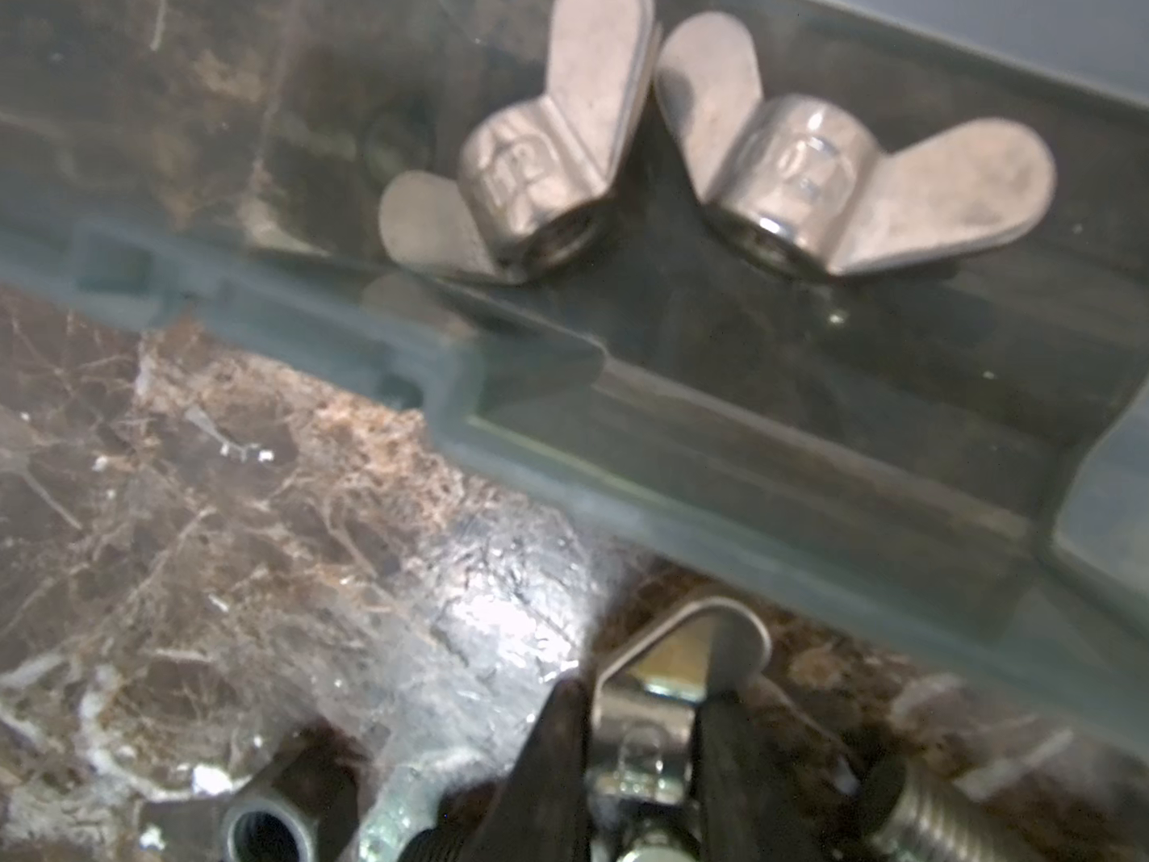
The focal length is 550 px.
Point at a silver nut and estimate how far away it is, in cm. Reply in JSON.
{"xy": [490, 226], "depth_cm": 7.7}
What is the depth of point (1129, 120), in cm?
7.5
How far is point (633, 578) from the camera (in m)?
0.098
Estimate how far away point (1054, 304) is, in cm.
7.9
